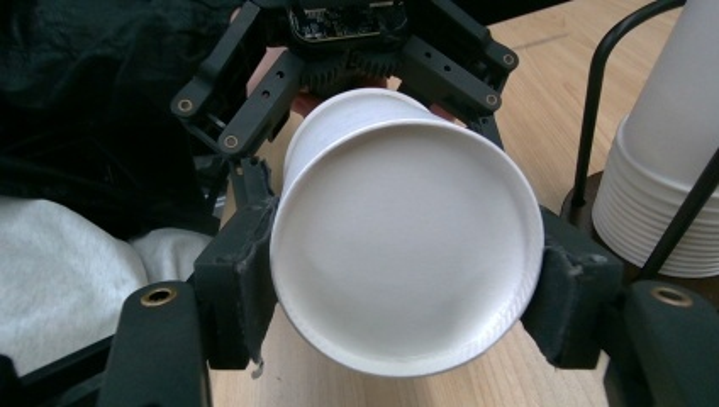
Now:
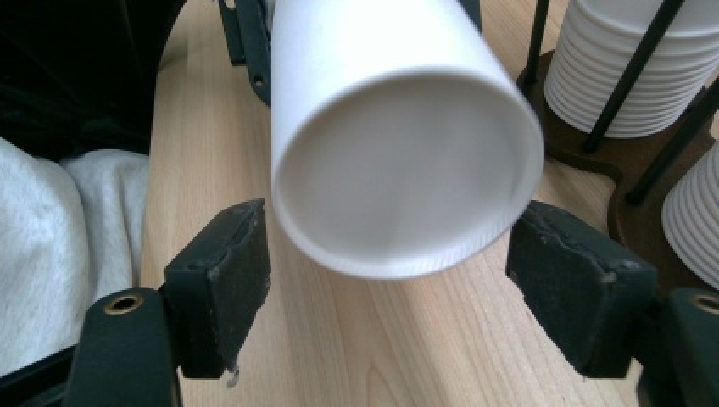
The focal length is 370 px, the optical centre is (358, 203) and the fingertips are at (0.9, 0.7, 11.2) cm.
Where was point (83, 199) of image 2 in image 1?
[147, 272]
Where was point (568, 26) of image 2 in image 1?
[614, 169]
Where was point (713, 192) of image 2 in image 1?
out of view
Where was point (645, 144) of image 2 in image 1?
[701, 285]
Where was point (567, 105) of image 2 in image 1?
[616, 238]
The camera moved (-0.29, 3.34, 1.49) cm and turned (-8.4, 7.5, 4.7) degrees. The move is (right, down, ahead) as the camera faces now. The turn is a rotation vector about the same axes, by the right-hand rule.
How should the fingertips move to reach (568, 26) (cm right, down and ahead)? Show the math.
Match in image 1: (614, 169)
Lens distortion: small
Without the rotation = (614, 169) rotated by (8.4, -7.5, -4.7) degrees = (548, 100)
Parallax in y = 100 - 26 = 74 px
Pixels from centre = 100 - 203 = -103 px
Depth = (focal length * move down - pixels from centre * move ahead) / parallax = (370 * 3.34 - (-103) * 1.49) / 74 = (1235.8 - (-153.47)) / 74 = 1389.27 / 74 = 18.8 cm
Right of the camera ≈ 10.8 cm
Down from the camera ≈ -9.1 cm
Offset = (right, down, depth) - fingertips = (10.8, -9.1, 18.8) - (0.9, 0.7, 11.2) = (9.9, -9.8, 7.6) cm
Between the fingers? no
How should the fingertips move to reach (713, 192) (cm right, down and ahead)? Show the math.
Match in image 1: out of view, so can't triangulate
Depth ≈ 14.8 cm
Right of the camera = (x - centre x) * depth / focal length = (713 - 358) * 14.8 / 370 = 14.2 cm
Down from the camera = (y - centre y) * depth / focal length = (192 - 203) * 14.8 / 370 = -0.4 cm
Offset = (right, down, depth) - fingertips = (14.2, -0.4, 14.8) - (0.9, 0.7, 11.2) = (13.3, -1.1, 3.6) cm
Between the fingers? no
